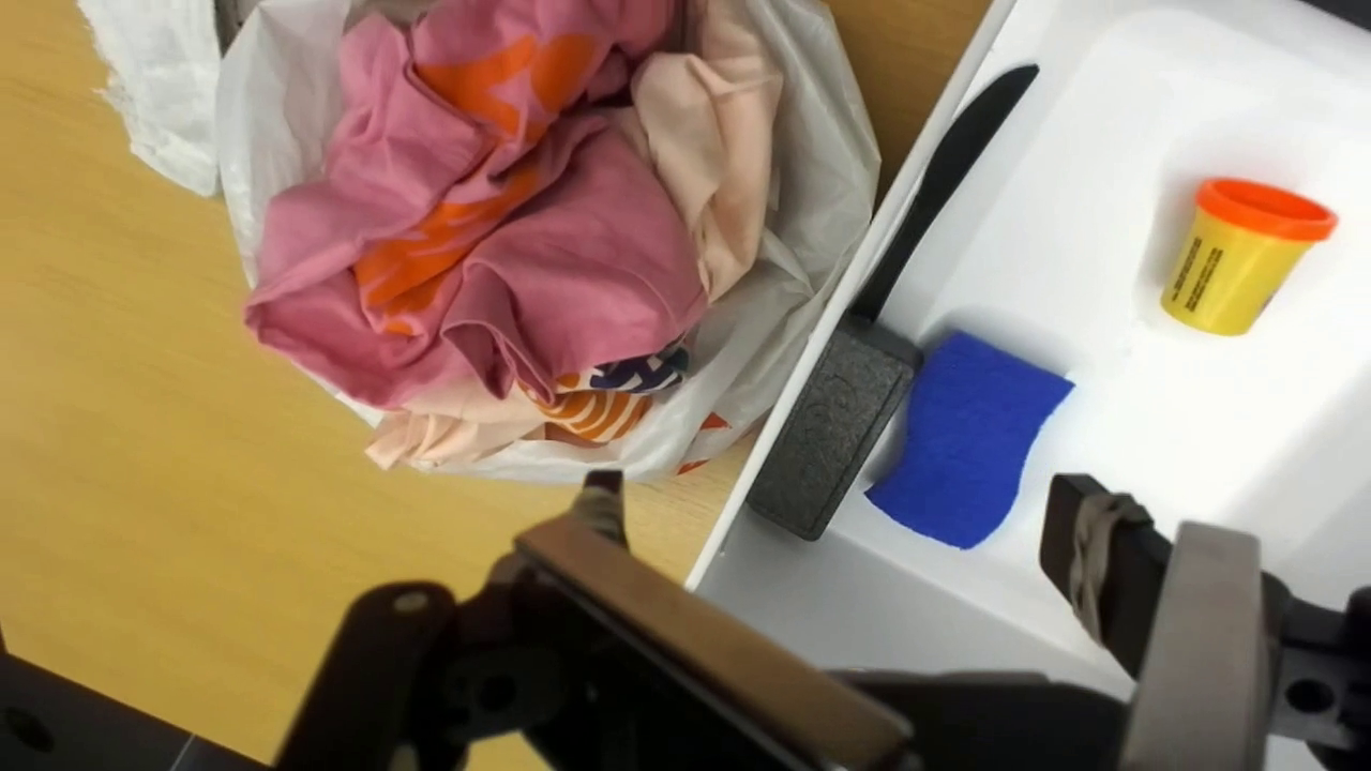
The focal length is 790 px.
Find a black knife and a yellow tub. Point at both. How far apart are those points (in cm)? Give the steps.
Black knife: pixel (948, 177), depth ~ 39.0 cm
Yellow tub: pixel (1226, 272), depth ~ 33.7 cm
Offset in the image plane ~ 11.6 cm
Depth offset = 39.0 - 33.7 = 5.3 cm
Total distance = sqrt(offset in the image plane**2 + depth offset**2) = sqrt(11.6**2 + 5.3**2) = 12.8 cm
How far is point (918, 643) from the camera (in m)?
0.444
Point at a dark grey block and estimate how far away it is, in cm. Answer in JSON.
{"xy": [835, 428], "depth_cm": 42.4}
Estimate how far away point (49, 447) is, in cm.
69.0
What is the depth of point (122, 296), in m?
0.585
